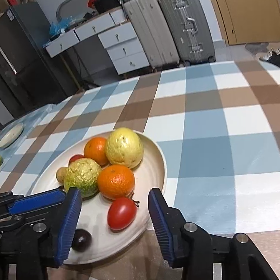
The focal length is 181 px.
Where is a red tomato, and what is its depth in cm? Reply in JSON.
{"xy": [121, 213], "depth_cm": 16.1}
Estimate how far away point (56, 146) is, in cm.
38.8
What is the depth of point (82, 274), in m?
0.16
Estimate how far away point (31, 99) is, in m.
2.35
